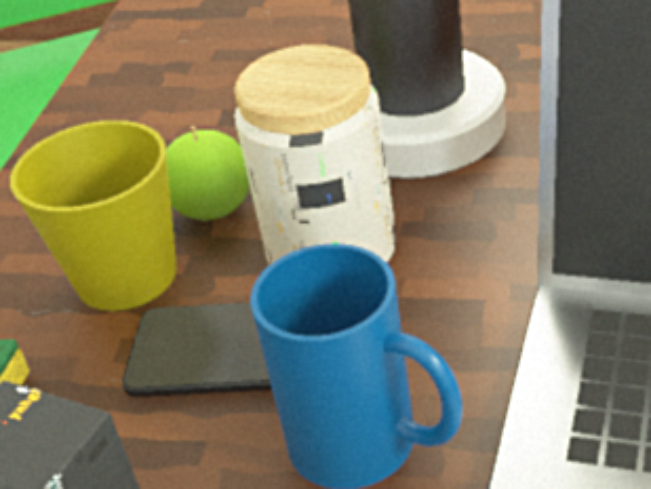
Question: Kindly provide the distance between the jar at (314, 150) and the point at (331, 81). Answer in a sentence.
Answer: The real-world distance between the jar at (314, 150) and the point at (331, 81) is approximately 43 mm.

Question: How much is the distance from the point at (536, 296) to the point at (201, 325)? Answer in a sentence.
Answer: The distance separating the point at (536, 296) and the point at (201, 325) is roughly 200 mm.

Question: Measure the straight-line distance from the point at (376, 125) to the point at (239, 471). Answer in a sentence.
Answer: In the real scene, the point at (376, 125) and the point at (239, 471) are separated by 208 mm, point to point.

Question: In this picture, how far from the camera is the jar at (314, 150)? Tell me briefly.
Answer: The jar at (314, 150) is at a depth of 612 mm.

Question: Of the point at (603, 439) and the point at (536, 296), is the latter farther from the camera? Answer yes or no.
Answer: yes

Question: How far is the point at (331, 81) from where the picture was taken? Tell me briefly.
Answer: The point at (331, 81) sits 622 mm from the camera.

